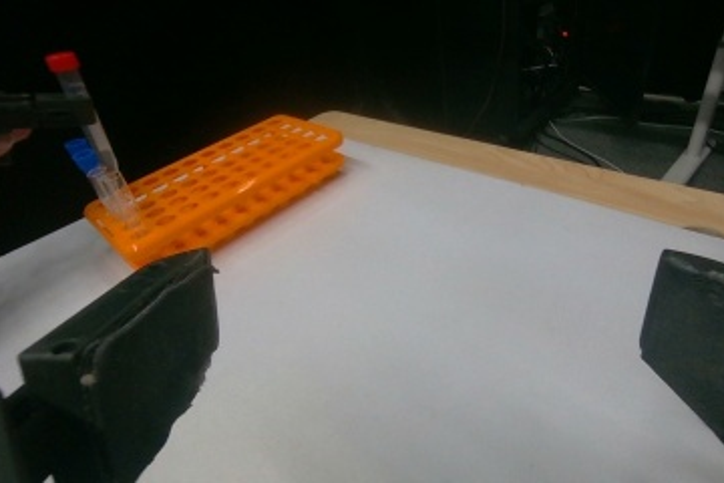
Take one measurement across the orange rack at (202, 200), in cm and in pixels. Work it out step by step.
Real span ≈ 23.8 cm
Edge pixels: (112, 245), (341, 135)
Span in pixels = √((341 - 112)² + (245 - 135)²) = 254 px
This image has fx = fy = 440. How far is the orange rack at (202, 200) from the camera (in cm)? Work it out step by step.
Depth = focal length × real span / span in pixels = 440 × 23.8 / 254 = 41.2 cm
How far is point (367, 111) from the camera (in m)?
1.66
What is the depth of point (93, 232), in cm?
47.2
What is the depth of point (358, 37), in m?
1.55
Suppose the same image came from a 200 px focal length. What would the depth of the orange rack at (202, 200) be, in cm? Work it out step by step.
Depth = focal length × real span / span in pixels = 200 × 23.8 / 254 = 18.7 cm
